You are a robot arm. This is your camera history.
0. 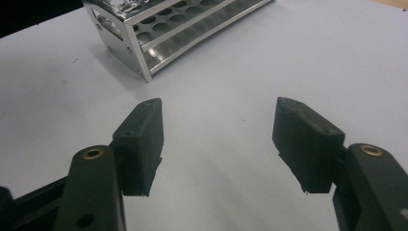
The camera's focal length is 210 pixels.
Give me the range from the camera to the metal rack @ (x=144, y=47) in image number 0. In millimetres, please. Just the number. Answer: 207
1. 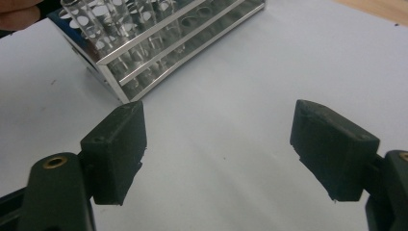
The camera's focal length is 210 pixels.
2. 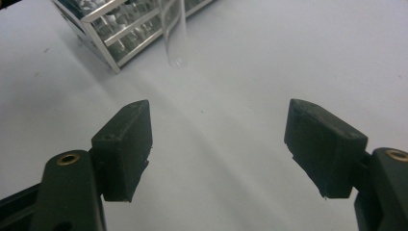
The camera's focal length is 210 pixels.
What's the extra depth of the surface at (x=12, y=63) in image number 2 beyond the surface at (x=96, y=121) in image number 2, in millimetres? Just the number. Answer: 54
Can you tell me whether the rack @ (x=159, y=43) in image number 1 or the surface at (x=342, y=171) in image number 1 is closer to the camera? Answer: surface at (x=342, y=171) in image number 1
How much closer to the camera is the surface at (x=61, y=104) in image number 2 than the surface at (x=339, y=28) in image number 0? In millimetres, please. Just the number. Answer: 36
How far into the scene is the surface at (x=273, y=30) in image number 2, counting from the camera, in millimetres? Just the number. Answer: 253
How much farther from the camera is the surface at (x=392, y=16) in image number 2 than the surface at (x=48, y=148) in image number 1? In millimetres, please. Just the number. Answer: 34
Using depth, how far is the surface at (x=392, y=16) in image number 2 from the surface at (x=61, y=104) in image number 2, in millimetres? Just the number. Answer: 392
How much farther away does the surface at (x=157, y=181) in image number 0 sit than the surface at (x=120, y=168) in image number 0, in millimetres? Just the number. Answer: 91
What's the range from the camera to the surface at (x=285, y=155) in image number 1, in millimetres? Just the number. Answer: 187
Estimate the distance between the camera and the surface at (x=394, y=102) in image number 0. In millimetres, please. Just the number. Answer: 188
